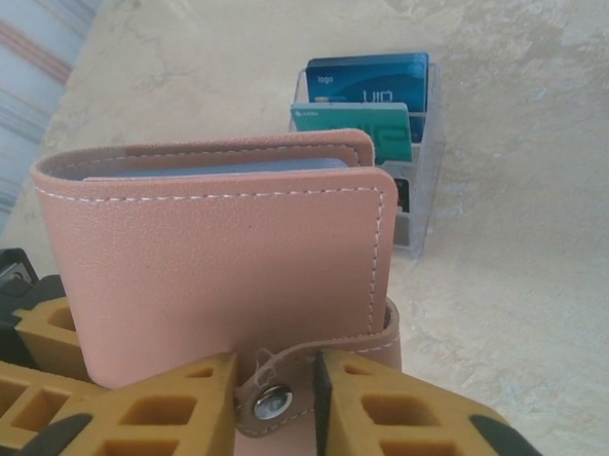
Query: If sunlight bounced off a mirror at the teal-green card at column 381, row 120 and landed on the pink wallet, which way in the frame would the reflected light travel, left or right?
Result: Left.
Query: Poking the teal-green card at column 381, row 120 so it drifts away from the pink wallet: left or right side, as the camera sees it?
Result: Left.
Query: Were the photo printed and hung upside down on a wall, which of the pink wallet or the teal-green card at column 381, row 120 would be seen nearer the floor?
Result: The teal-green card.
